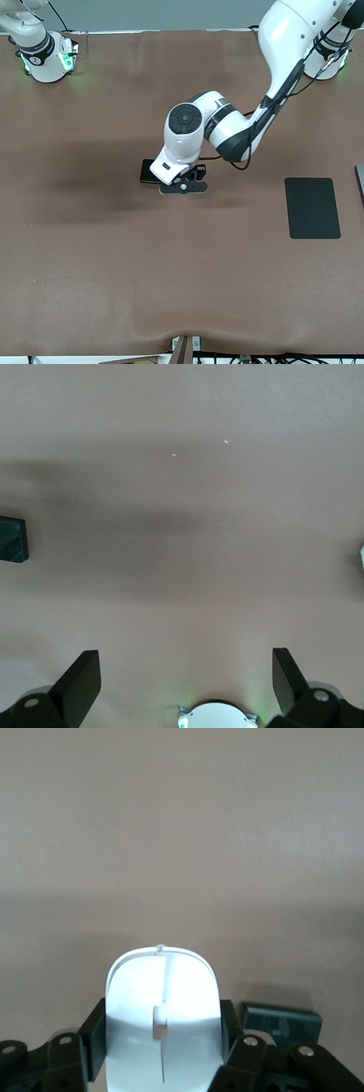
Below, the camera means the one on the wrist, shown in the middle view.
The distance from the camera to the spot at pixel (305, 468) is 0.440 m.
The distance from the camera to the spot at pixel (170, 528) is 0.515 m.
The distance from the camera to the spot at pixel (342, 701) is 0.099 m.
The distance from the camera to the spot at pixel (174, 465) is 0.470 m.
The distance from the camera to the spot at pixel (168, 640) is 0.616 m.
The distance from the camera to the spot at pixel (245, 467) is 0.454 m.
